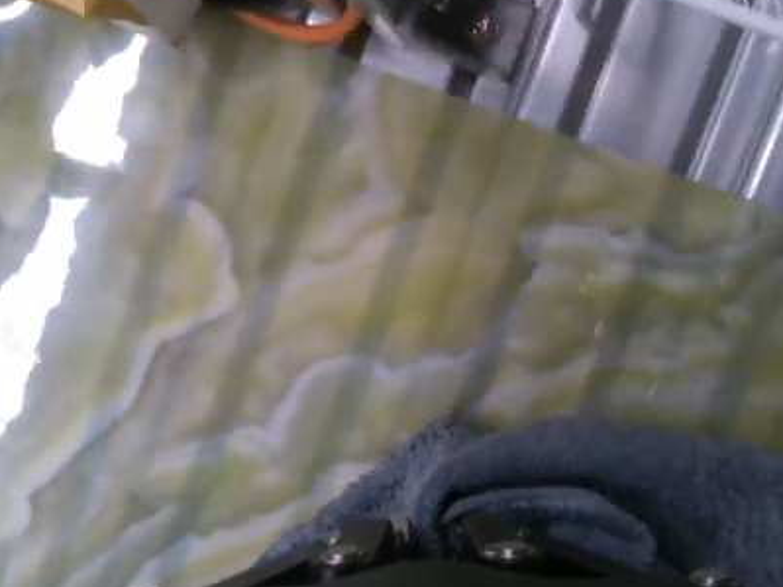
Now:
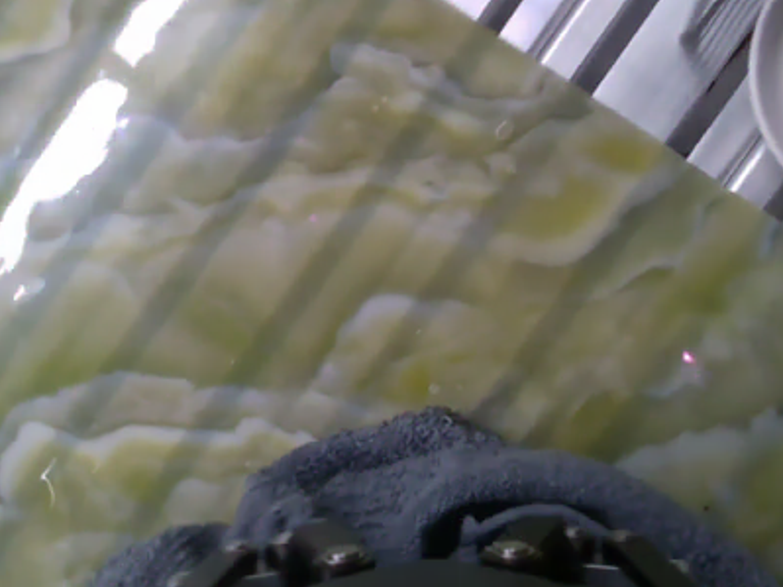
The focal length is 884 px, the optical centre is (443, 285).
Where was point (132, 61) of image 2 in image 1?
[311, 302]
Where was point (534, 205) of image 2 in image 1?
[780, 348]
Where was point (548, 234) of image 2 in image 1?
out of view
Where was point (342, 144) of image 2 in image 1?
[559, 334]
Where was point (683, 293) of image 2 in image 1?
out of view
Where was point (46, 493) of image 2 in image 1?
out of view
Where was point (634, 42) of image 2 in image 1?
out of view
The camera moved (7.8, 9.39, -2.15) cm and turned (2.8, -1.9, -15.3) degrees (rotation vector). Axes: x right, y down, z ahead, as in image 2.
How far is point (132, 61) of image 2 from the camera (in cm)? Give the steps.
In image 1: (311, 302)
Lens distortion: small
With the camera's turn undone = (311, 302) rotated by (-2.8, 1.9, 15.3) degrees = (335, 313)
Parallax in y = 313 - 61 = 252 px
Pixels from centre = 313 - 285 = 28 px
Depth = (focal length * move down - pixels from centre * move ahead) / parallax = (884 * 9.39 - 28 * (-2.15)) / 252 = (8300.76 - (-60.2)) / 252 = 8360.96 / 252 = 33.2 cm
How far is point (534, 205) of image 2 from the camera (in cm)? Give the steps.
In image 1: (780, 348)
Lens distortion: small
With the camera's turn undone = (780, 348) rotated by (-2.8, 1.9, 15.3) degrees = (781, 485)
Parallax in y = 485 - 205 = 280 px
Pixels from centre = 485 - 285 = 200 px
Depth = (focal length * move down - pixels from centre * move ahead) / parallax = (884 * 9.39 - 200 * (-2.15)) / 280 = (8300.76 - (-430)) / 280 = 8730.76 / 280 = 31.2 cm
